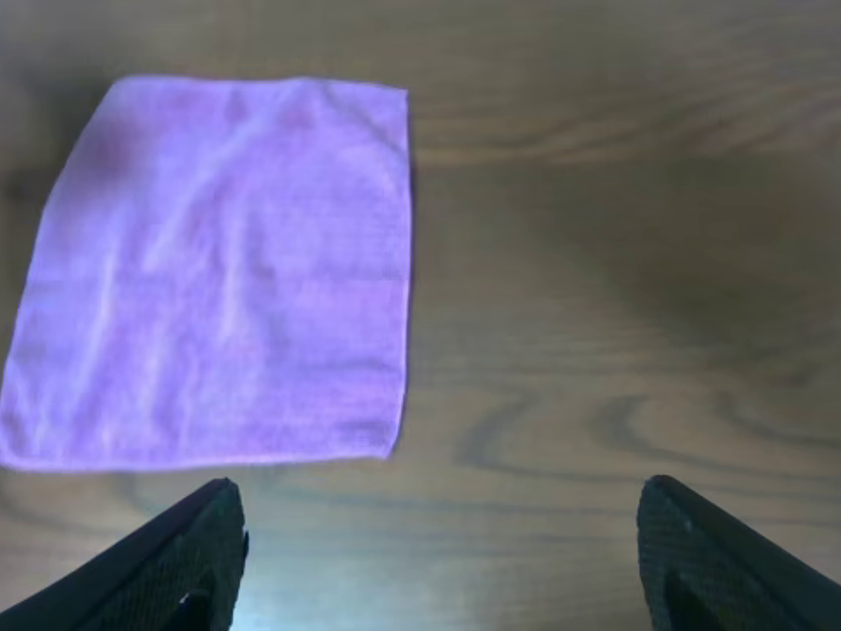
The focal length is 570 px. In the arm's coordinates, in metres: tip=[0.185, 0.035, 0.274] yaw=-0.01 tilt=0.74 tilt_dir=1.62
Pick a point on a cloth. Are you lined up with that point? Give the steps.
Cloth: pixel (211, 347)
Where the gripper would land if it went straight down: (457, 503)
Offset right in the image: about -0.173 m
Offset up in the image: about 0.102 m
Image right, in the arm's axes = (cos(yaw), sin(yaw)) = (cos(-0.01), sin(-0.01)) = (1.000, -0.010)
Image up, in the arm's axes = (-sin(yaw), cos(yaw)) = (0.010, 1.000)
Move = offset right * image right + offset up * image up = -0.173 * (1.000, -0.010) + 0.102 * (0.010, 1.000) = (-0.172, 0.104) m
Target = tip + move = (0.185, 0.035) + (-0.172, 0.104) = (0.013, 0.139) m
Length of the move = sqrt((-0.172)^2 + 0.104^2) = 0.201 m
Lined up (within 0.02 m)? 0.201 >= 0.02, so no
